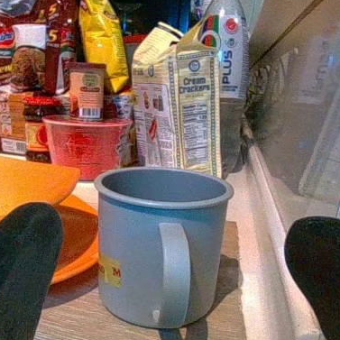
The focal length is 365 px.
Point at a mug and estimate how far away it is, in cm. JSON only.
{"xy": [161, 244], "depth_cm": 17.9}
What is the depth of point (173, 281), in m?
0.167
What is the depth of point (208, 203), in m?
0.182
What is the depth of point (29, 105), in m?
0.574
